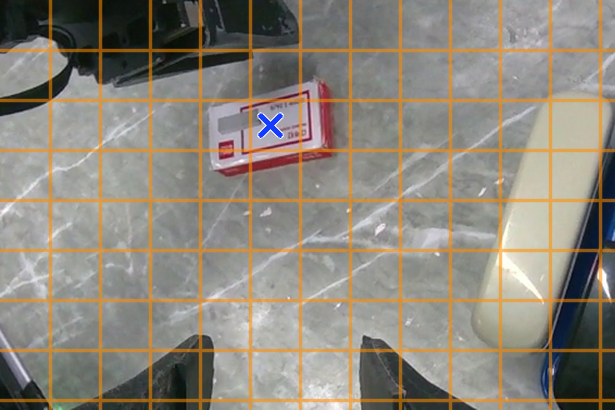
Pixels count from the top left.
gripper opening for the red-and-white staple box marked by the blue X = 4.0 centimeters
